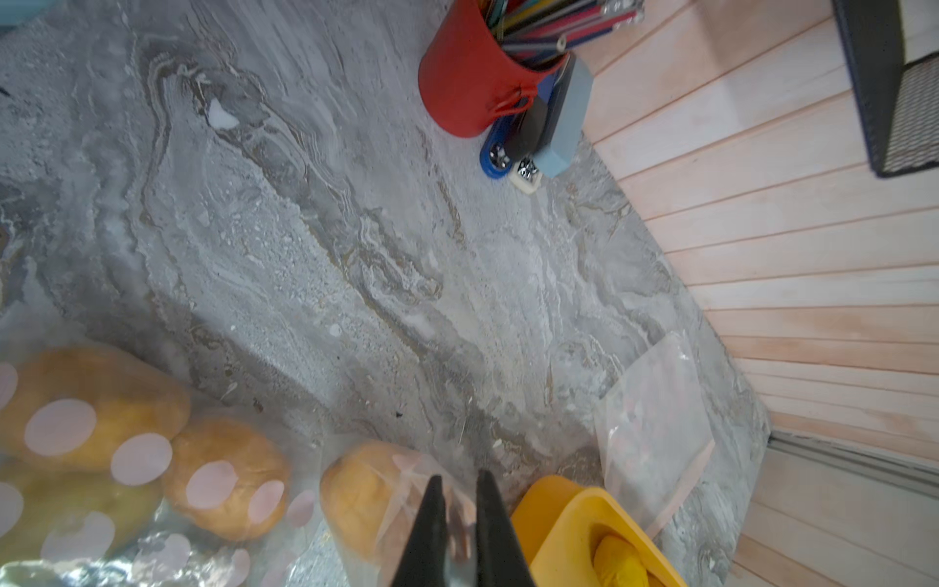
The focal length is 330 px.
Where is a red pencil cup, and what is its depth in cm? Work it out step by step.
Location: (474, 86)
Edges: (431, 43), (524, 110)
Size in pixels = √((524 − 431)² + (110 − 43)²) = 115 px
Real size ≈ 9.8 cm
Distance = focal length × real size / size in pixels = 330 × 9.8 / 115 = 28.1 cm
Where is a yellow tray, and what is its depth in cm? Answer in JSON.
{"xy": [565, 516], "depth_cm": 32.1}
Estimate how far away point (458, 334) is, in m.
0.35
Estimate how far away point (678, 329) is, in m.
0.53
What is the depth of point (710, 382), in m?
0.57
